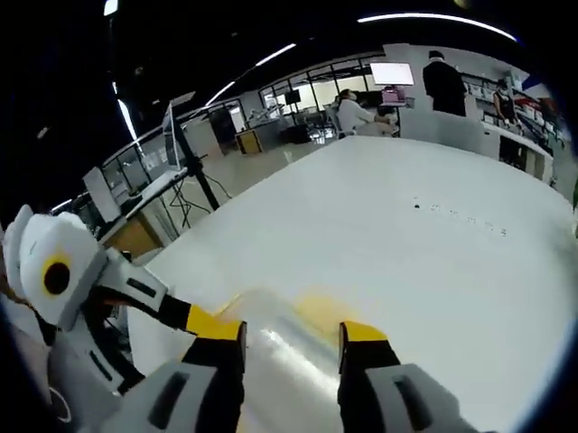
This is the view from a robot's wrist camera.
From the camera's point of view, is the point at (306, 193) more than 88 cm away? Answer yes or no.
No.

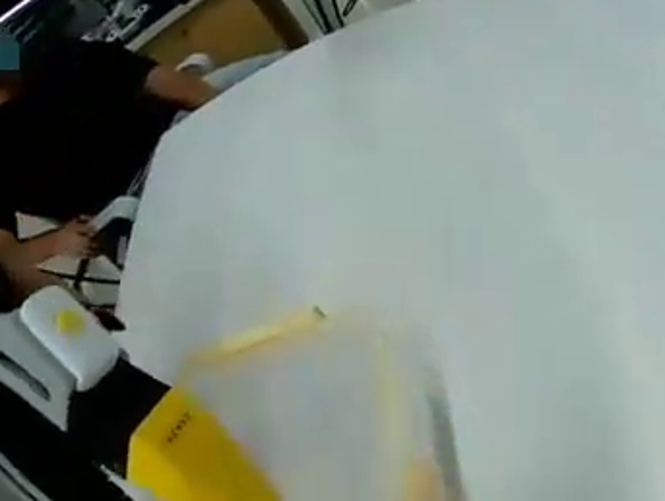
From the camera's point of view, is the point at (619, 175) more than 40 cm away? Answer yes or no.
No.

